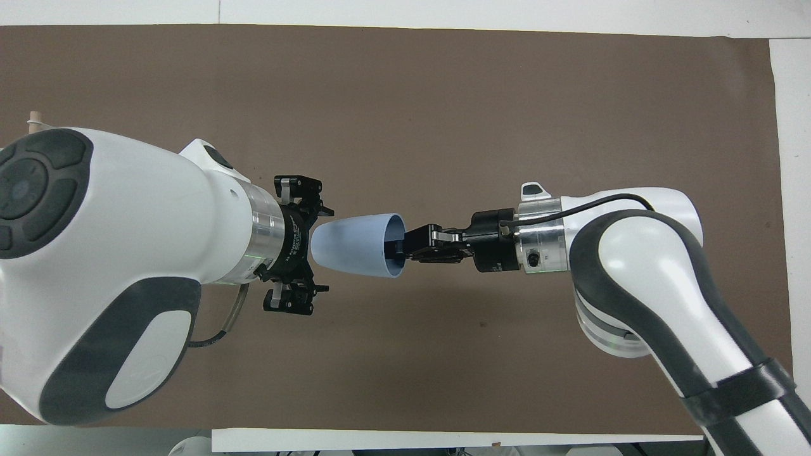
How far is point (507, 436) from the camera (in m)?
0.817
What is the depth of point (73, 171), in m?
0.208
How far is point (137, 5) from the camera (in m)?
0.890
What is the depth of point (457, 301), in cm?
84.0
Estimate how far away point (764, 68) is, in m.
0.882
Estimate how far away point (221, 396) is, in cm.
81.5
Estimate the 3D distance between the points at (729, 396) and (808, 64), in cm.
95.7
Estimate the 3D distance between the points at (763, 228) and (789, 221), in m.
0.056
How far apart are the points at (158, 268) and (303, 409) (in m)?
0.646
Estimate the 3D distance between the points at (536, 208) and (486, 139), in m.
0.422
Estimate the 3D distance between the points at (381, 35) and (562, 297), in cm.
63.9
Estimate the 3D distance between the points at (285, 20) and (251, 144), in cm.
26.6
